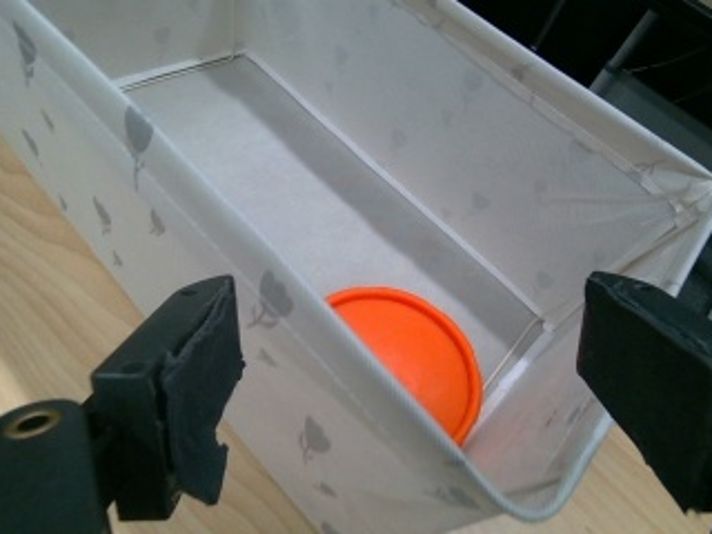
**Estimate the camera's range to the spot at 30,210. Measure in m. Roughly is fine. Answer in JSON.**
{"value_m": 0.39}

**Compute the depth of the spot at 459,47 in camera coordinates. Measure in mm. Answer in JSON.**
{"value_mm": 384}

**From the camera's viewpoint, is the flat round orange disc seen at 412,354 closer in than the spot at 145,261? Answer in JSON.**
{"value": false}

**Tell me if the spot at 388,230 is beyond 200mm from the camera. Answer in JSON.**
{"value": true}

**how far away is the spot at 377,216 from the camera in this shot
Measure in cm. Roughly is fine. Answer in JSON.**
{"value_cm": 47}

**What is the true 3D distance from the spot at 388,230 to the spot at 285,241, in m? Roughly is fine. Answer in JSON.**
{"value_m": 0.10}

